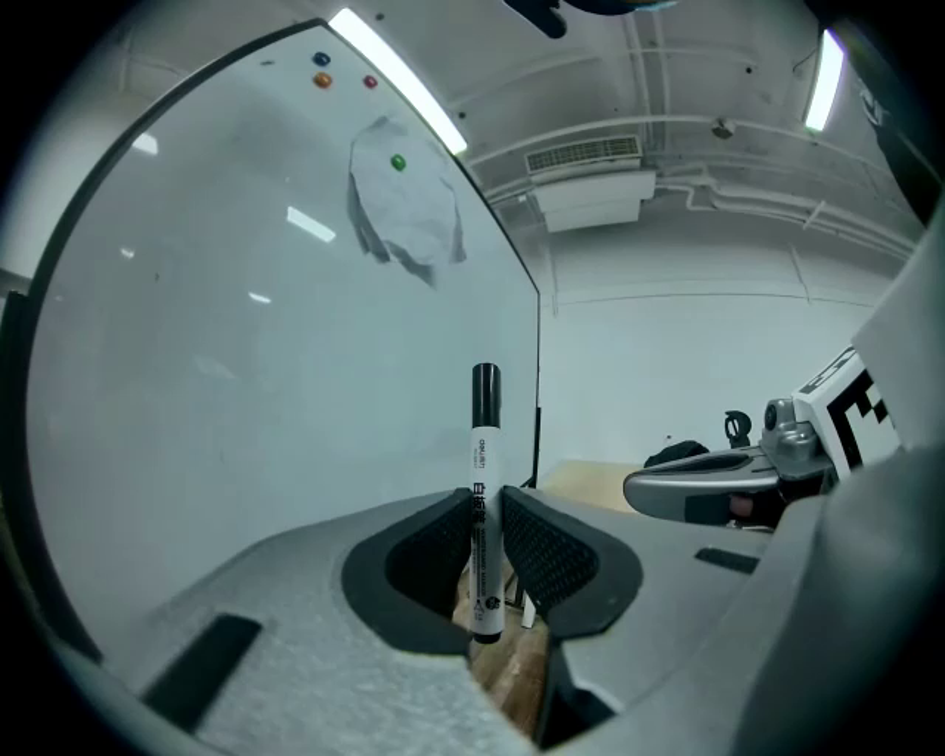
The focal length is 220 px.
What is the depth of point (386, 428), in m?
0.299
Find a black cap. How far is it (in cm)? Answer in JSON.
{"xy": [488, 378], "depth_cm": 12.9}
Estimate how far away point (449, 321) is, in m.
0.431
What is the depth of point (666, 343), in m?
1.539
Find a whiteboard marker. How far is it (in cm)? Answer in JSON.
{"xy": [480, 573], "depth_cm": 9.5}
